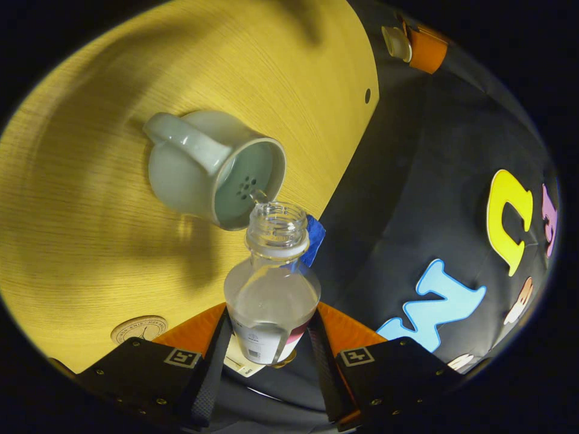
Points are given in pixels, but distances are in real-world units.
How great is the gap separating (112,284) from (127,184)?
11.8 cm

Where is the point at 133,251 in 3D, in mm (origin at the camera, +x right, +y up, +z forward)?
(-145, -36, 134)

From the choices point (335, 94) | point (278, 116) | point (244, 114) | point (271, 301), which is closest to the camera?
point (271, 301)

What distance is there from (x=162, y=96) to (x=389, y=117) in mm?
574

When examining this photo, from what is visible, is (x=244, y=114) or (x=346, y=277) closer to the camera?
(x=244, y=114)

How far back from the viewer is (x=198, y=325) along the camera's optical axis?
89 mm

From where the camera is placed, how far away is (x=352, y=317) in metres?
0.425

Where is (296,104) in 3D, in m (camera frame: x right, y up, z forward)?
(0.014, 0.171, 0.218)

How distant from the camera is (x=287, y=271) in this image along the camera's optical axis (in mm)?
96

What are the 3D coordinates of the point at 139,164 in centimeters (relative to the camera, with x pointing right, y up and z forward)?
(-11.3, 4.8, 10.9)

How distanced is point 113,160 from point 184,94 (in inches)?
3.15

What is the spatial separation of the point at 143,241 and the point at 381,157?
0.544m

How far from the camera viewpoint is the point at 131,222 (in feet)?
0.406

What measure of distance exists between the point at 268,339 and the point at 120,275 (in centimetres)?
15.8

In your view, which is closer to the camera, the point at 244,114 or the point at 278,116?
the point at 244,114

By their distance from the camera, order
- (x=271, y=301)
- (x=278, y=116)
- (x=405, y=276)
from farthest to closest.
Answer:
(x=405, y=276) > (x=278, y=116) > (x=271, y=301)

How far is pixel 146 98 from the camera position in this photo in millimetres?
83

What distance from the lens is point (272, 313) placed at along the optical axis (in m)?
0.091

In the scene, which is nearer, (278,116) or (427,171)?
(278,116)

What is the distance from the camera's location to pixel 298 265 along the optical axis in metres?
0.102

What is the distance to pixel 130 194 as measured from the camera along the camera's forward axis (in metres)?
0.115

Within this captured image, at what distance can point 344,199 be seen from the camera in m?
0.486

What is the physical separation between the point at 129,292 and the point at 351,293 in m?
0.466
